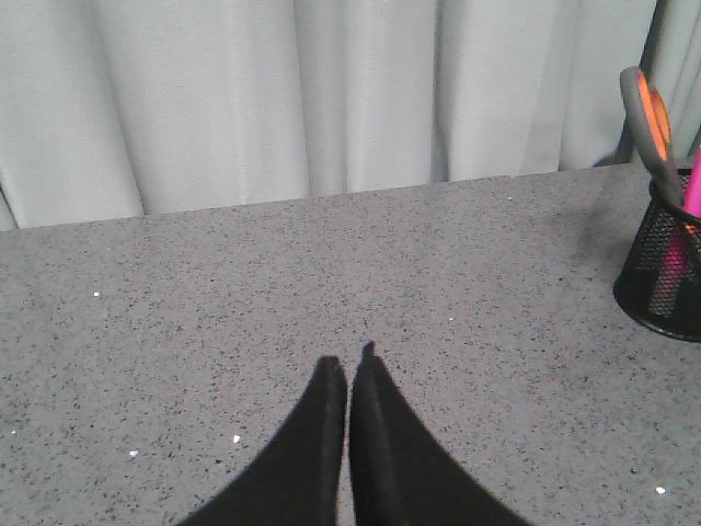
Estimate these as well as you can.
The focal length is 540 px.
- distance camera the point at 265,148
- about 0.491 meters
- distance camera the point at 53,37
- about 0.410 meters
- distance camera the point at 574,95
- about 0.593 meters
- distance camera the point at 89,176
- about 0.476 meters
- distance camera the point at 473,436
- about 0.321 meters
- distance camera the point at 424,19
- about 0.482 meters
